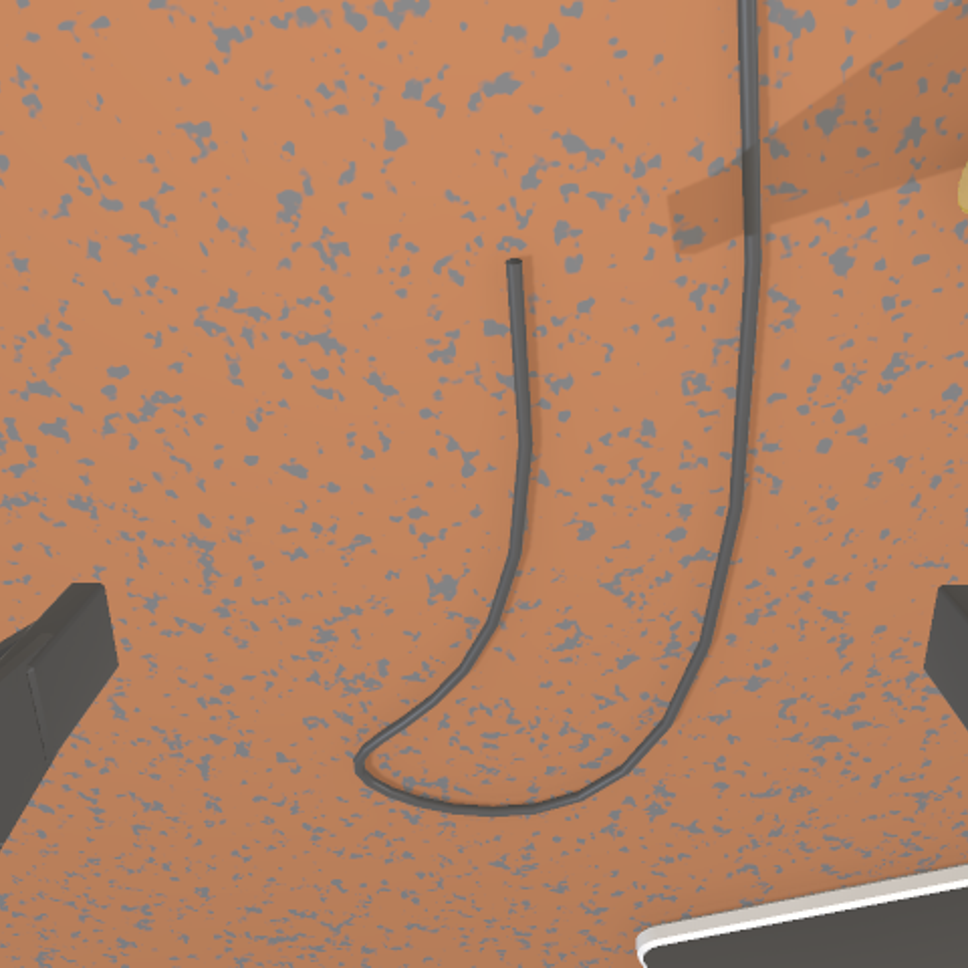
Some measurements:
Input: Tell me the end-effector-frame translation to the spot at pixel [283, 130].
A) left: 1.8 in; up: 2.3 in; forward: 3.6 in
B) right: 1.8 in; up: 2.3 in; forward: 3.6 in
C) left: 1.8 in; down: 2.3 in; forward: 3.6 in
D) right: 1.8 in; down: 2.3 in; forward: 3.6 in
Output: A)
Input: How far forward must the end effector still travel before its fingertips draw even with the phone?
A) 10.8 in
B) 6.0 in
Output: B)
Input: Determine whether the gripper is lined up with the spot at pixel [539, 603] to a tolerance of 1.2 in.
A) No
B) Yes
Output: A)
